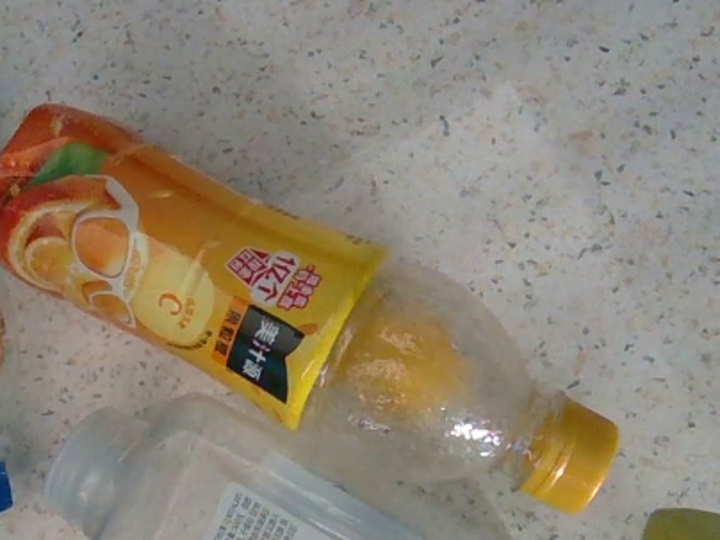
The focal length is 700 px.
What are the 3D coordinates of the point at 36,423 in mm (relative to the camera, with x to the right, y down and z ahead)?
(-127, 60, 259)

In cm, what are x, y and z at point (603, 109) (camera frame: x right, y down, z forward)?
(8.1, -5.4, 24.7)

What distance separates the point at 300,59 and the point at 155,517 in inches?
6.64

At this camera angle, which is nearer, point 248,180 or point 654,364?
point 654,364

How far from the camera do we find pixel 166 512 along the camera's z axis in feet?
0.65

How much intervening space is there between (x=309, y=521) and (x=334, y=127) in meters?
0.14

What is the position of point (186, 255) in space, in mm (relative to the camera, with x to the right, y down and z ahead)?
(-50, -4, 198)

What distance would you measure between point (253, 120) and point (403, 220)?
0.07 m

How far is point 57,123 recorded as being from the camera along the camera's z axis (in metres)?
0.21

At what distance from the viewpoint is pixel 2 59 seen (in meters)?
0.28

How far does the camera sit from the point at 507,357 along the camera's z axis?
7.82 inches

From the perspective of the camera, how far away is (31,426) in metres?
0.26

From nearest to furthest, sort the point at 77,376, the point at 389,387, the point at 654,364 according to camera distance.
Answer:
the point at 389,387 < the point at 654,364 < the point at 77,376

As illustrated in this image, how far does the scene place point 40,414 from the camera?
0.26m

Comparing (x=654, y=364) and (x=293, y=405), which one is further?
(x=654, y=364)

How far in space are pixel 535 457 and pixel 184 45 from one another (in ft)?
0.64

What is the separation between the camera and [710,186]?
0.24 m

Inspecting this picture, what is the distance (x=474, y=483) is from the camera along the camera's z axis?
24.0cm

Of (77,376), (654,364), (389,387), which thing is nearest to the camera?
(389,387)

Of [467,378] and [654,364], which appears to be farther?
[654,364]

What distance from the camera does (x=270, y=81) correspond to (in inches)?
10.33

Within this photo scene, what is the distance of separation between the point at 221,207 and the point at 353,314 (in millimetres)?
53

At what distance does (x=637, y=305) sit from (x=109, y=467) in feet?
0.58
